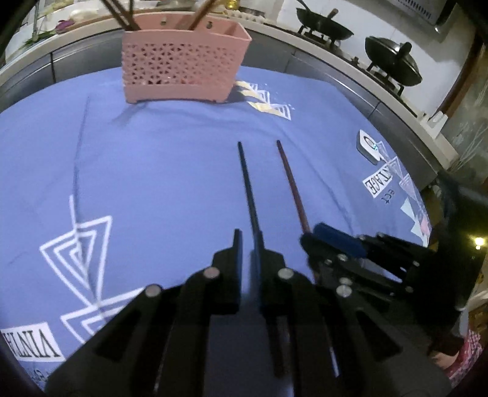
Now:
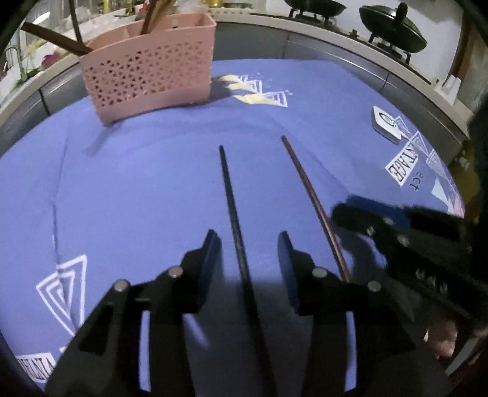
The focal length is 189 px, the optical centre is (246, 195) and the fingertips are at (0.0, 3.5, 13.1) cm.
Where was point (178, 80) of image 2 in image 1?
[207, 78]
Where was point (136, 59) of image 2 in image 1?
[178, 50]
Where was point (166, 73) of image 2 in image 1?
[199, 69]
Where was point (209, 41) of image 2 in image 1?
[242, 52]
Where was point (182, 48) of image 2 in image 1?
[219, 52]
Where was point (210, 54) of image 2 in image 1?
[240, 63]
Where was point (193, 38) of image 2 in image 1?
[231, 46]
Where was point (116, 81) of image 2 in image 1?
[153, 64]
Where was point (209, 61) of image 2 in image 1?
[236, 68]
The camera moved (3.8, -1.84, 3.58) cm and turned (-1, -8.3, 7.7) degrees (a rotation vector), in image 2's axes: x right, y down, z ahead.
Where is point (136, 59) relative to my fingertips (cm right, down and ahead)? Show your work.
Match in image 1: (178, 50)
Lens distortion: too large to triangulate
Depth by eye ≈ 13.5 cm
Right of the camera ≈ -11.6 cm
Down from the camera ≈ -14.3 cm
From the fingertips = (right, down, depth) - fingertips = (-11.6, -14.3, 13.5) - (0.0, 3.5, 13.1) = (-11.6, -17.8, 0.4) cm
Between the fingers? no
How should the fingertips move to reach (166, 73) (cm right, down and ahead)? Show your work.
Match in image 1: (199, 69)
Lens distortion: too large to triangulate
Depth by eye ≈ 16.5 cm
Right of the camera ≈ -8.9 cm
Down from the camera ≈ -13.6 cm
From the fingertips = (right, down, depth) - fingertips = (-8.9, -13.6, 16.5) - (0.0, 3.5, 13.1) = (-8.9, -17.1, 3.4) cm
Between the fingers? no
